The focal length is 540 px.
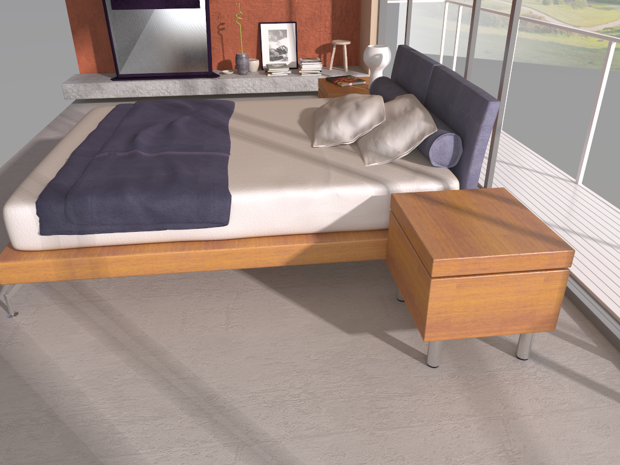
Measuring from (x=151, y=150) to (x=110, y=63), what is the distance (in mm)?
4226

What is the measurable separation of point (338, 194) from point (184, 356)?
1.04 metres

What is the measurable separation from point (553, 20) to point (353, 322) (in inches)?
835

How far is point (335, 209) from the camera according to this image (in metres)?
2.65

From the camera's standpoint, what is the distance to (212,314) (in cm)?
265

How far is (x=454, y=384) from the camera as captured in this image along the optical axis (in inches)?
86.9

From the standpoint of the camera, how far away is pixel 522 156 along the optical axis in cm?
443

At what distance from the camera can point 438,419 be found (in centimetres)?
204

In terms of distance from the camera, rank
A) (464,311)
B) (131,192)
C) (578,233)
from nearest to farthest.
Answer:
(464,311) → (131,192) → (578,233)

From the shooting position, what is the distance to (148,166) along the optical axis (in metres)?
2.79

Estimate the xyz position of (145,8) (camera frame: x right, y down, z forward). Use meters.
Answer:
(-1.83, -2.48, 5.96)

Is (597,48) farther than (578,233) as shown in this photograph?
Yes

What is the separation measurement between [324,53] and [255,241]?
4.79 meters

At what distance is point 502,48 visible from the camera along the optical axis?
21.3 meters

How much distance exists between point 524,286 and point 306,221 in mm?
1057

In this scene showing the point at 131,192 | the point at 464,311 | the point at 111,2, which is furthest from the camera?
the point at 111,2

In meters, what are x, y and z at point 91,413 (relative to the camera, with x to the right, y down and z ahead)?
(-0.85, 0.70, 2.08)

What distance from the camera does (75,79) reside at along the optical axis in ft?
20.7

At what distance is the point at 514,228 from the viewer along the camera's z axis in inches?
87.1

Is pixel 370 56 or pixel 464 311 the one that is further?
pixel 370 56

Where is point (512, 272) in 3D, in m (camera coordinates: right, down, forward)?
(0.78, 0.15, 2.08)

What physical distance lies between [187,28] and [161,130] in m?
3.27

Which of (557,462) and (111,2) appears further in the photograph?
(111,2)
